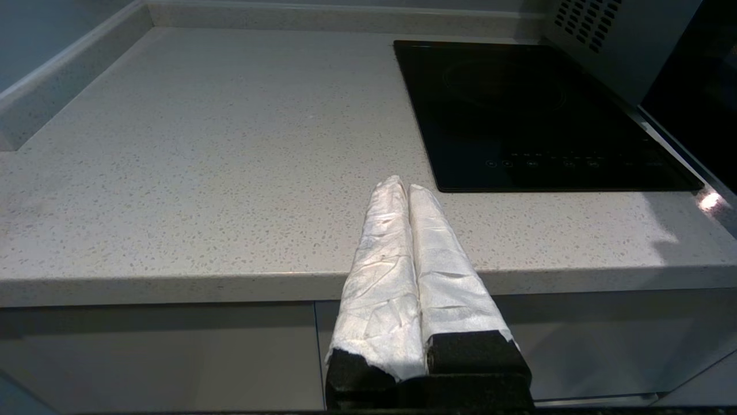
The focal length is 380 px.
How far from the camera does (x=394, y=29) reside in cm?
72.9

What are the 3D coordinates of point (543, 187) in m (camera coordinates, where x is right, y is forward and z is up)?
(0.189, 0.404, 0.028)

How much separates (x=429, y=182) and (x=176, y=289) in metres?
0.264

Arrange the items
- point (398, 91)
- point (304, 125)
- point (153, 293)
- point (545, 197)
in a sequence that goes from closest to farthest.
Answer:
point (153, 293) < point (545, 197) < point (304, 125) < point (398, 91)

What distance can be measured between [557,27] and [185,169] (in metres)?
0.678

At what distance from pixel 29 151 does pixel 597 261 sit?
604 millimetres

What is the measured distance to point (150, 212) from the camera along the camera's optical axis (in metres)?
0.353

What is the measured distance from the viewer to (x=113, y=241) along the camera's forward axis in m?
0.327

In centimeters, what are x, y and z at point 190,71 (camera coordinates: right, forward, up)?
(-27.7, 57.3, 22.0)

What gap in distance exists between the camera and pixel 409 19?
0.722 m

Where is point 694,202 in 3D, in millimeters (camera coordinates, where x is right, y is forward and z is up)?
(357, 405, 12)

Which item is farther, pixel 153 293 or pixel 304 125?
pixel 304 125

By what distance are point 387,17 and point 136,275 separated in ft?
2.093

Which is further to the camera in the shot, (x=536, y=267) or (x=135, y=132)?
(x=135, y=132)

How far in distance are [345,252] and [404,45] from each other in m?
0.506

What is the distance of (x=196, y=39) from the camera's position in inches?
26.17

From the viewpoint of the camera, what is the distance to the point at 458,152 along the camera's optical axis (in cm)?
44.2

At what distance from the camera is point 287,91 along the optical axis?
1.764 feet

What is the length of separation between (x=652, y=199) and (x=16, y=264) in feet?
2.011

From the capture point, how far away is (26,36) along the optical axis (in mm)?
442

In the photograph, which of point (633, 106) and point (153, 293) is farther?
point (633, 106)

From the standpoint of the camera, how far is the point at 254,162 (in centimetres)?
41.5

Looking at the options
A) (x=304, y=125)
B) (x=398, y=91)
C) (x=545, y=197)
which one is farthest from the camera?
(x=398, y=91)
